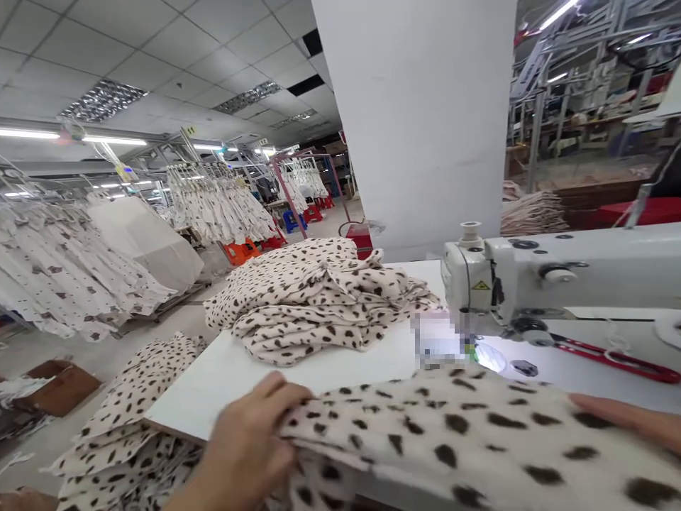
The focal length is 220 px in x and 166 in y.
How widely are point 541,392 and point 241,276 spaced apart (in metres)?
0.53

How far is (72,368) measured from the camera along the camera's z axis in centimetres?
113.1

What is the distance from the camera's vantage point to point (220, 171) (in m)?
2.13

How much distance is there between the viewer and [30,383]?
1084mm

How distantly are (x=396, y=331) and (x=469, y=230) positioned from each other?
260 millimetres

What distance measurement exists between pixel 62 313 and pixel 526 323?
6.177 ft

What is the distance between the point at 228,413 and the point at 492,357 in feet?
1.13

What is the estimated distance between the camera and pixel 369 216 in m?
1.14

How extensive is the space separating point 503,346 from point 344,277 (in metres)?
0.25

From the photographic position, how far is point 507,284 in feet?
0.66

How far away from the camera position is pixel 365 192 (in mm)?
1057

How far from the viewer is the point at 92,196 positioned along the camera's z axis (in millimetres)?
2163

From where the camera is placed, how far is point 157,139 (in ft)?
6.76

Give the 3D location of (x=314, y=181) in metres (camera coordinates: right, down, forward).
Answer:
(-0.590, -2.031, 4.659)

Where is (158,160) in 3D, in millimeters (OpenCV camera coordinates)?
(-2563, -1782, 2726)

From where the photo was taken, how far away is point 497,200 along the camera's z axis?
111.6 centimetres

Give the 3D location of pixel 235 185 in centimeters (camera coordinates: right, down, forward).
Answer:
(-114.0, -100.3, 223.0)
